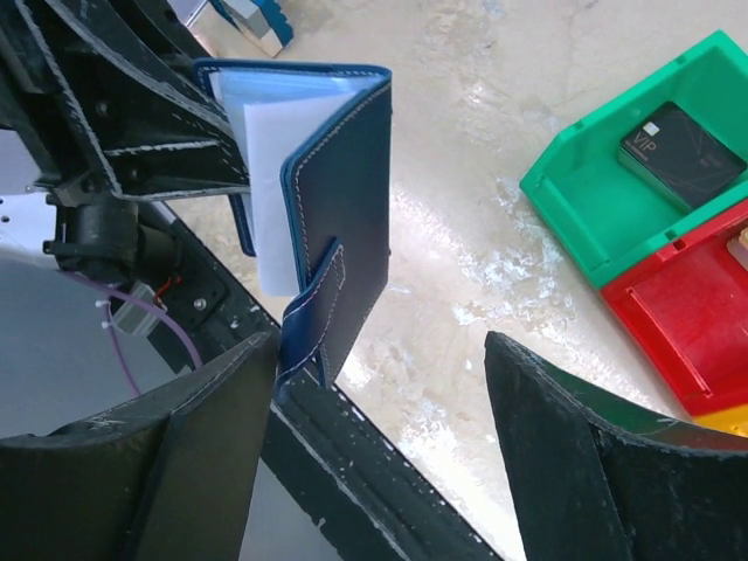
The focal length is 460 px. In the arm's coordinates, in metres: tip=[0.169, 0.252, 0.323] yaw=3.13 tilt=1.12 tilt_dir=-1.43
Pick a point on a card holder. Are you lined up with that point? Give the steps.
Card holder: pixel (325, 166)
Spot straight below the gripper: (480, 375)
Offset right in the image ≈ -0.010 m
Offset up in the image ≈ 0.052 m
Image right, in the arm's axes = (cos(yaw), sin(yaw)) = (cos(3.13), sin(3.13)) = (-1.000, 0.012)
Image up, in the arm's axes = (-sin(yaw), cos(yaw)) = (-0.012, -1.000)
Move = offset right × image right + offset up × image up = -0.010 × (-1.000, 0.012) + 0.052 × (-0.012, -1.000) = (0.009, -0.052) m
New position = tip + move = (0.169, 0.252) + (0.009, -0.052) = (0.178, 0.200) m
Distance to move = √(0.009² + (-0.052)²) = 0.053 m
Lined up (within 0.02 m)? 0.053 ≥ 0.02, so no
